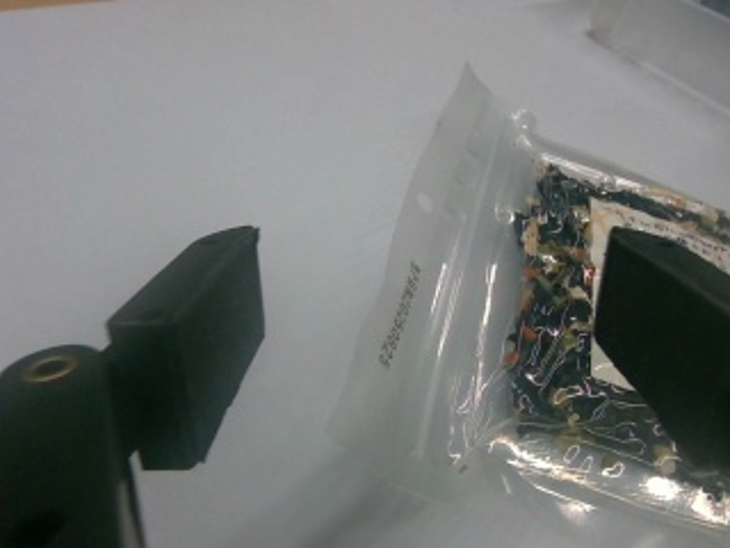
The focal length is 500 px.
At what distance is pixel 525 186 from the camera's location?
9.24 inches

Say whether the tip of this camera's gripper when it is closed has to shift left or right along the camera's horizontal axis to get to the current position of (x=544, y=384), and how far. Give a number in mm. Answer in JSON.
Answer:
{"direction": "right", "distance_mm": 42}

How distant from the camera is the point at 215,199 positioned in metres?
0.194

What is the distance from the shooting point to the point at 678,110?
326mm

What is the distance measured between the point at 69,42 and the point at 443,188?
7.74 inches

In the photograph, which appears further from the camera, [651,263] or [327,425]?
[327,425]

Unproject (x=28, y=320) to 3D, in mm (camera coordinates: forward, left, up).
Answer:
(148, 96, -13)

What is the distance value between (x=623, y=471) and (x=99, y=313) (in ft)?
0.529

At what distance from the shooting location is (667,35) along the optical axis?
34.0cm

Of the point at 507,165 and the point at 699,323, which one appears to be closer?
the point at 699,323

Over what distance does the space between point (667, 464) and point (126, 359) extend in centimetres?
14.1

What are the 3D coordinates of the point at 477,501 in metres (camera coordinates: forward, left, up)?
(0.132, -0.031, -0.062)

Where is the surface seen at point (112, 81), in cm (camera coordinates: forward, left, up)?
(23.6, 11.6, 8.9)

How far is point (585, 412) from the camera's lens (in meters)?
0.140

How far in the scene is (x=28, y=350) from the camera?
0.142 metres

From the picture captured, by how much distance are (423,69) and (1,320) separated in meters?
0.249

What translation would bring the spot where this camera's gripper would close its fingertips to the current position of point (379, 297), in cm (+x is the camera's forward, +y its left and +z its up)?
(6.8, 0.7, -1.3)

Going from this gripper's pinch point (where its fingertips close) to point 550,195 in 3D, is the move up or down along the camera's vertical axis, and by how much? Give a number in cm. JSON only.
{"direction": "up", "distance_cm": 3.0}

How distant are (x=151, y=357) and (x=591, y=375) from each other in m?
0.126

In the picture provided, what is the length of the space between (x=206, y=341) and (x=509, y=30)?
1.231 ft

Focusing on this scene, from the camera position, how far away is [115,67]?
0.800 ft

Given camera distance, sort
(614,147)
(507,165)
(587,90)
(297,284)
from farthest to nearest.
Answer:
1. (587,90)
2. (614,147)
3. (507,165)
4. (297,284)

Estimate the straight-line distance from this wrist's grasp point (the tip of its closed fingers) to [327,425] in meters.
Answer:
0.062

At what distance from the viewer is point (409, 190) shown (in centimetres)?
21.9

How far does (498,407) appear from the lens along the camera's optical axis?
153 millimetres

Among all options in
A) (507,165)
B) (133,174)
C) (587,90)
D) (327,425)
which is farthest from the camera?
(587,90)

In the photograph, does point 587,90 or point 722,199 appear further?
point 587,90
